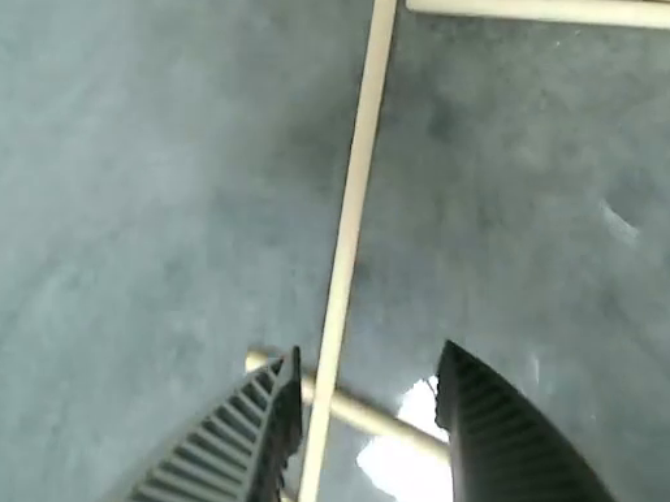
Q: what is distance of the point at 182,156 to the camera
Options: 7.0 inches | 4.8 inches | 3.2 inches
A: 7.0 inches
Q: Could you estimate how far the point at 119,90 is from the camera?
Options: 7.0 inches | 3.9 inches | 12.5 inches | 2.2 inches
A: 7.0 inches
Q: How far back from the lens is the point at 609,444?
Options: 11.1 inches | 6.8 inches
A: 6.8 inches
Q: What distance separates the point at 543,239 from the camera?
Options: 3.3 inches | 1.6 inches | 6.6 inches
A: 6.6 inches
Q: Depth to the point at 441,189, please.
Options: 9.5 inches | 4.6 inches | 6.6 inches
A: 6.6 inches
Q: Please report the distance between the lens and the point at 666,98.
Options: 6.1 inches | 10.4 inches
A: 6.1 inches
